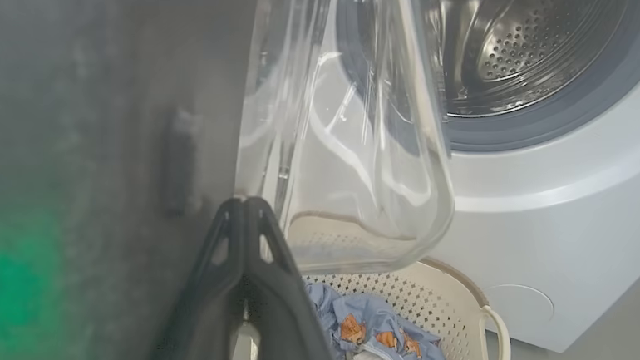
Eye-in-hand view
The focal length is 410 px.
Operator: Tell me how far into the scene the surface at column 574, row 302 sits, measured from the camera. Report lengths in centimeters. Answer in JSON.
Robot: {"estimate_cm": 60.8}
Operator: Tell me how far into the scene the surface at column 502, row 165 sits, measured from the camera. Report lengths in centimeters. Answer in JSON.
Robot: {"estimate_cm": 53.2}
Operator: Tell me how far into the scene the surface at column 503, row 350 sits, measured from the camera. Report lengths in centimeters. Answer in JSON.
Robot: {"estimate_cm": 50.1}
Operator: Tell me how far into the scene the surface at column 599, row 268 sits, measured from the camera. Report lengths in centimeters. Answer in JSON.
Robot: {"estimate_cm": 56.8}
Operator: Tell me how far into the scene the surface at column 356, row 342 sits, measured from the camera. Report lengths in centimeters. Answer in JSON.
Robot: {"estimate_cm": 56.9}
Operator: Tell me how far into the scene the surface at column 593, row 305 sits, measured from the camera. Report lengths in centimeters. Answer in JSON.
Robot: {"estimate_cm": 60.4}
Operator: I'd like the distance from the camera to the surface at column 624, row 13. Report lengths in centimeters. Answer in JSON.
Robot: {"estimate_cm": 42.2}
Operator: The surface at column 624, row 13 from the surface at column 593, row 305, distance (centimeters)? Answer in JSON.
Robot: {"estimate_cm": 37.4}
